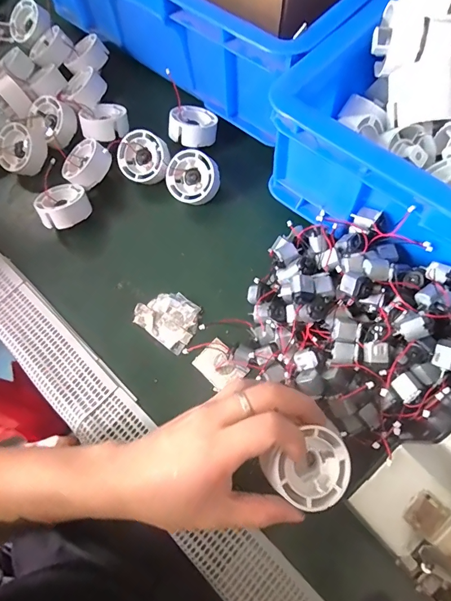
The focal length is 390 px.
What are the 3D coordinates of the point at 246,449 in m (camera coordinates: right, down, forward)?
(0.012, 0.089, 0.235)

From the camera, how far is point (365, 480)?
0.894ft

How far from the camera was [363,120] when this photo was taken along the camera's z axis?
1.062 feet

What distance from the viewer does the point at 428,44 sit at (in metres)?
0.31

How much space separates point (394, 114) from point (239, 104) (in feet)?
0.56

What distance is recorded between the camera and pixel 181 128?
1.407 ft

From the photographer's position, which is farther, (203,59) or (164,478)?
(203,59)

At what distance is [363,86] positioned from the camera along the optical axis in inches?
14.89

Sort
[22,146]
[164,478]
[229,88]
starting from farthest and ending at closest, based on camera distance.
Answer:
[22,146] → [229,88] → [164,478]

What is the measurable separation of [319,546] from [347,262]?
29.4 centimetres

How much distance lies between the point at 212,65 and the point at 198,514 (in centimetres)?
40.9

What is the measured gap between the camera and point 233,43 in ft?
1.18

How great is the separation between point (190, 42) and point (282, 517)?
45.1 cm

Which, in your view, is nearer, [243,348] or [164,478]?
[164,478]

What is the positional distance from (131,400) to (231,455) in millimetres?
175

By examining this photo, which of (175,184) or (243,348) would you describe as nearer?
(243,348)

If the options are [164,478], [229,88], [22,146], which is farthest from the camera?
[22,146]

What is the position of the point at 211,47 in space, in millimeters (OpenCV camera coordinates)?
(-14, -252, 390)

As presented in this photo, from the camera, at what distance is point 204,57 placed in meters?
0.41

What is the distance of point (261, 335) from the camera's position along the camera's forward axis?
1.221ft

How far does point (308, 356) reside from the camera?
1.105 ft

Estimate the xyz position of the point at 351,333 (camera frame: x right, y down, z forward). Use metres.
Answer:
(0.104, 0.027, 0.324)

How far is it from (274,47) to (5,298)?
1.195 feet
